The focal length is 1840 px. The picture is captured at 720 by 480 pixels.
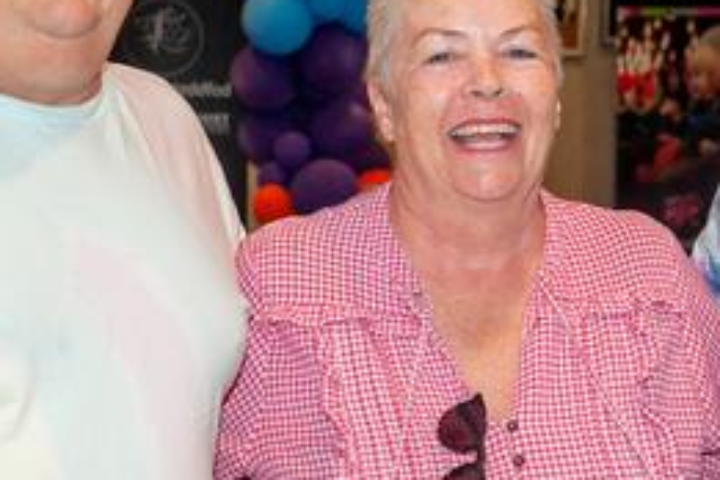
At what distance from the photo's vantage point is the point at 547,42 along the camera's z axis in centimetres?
210

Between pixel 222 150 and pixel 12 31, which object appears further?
pixel 222 150

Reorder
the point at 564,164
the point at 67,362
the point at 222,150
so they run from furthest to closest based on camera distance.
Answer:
the point at 564,164
the point at 222,150
the point at 67,362

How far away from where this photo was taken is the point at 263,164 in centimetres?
533

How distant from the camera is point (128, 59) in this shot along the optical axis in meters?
4.92

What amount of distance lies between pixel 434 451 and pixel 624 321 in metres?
0.29

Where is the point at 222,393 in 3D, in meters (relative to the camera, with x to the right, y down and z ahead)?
(-0.15, 0.16, 1.97)

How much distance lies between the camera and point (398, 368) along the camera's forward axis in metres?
2.06

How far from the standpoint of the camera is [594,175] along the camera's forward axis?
335 inches

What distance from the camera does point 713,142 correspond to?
8.67 metres

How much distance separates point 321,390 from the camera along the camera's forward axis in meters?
2.05

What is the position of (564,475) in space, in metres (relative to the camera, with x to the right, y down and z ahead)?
(0.22, 0.26, 2.01)

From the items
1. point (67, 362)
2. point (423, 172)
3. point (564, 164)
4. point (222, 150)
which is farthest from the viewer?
point (564, 164)

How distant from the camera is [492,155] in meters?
2.06

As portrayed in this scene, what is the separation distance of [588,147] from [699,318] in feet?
20.8

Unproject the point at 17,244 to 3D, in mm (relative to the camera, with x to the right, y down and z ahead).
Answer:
(-326, 4, 1768)

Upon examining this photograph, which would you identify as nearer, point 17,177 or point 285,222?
point 17,177

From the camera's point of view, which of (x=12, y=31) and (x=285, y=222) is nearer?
(x=12, y=31)

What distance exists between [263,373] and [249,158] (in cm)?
339

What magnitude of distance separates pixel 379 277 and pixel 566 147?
6359 millimetres

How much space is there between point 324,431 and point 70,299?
0.38m

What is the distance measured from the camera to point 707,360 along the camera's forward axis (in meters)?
2.16

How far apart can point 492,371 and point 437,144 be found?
0.26 metres
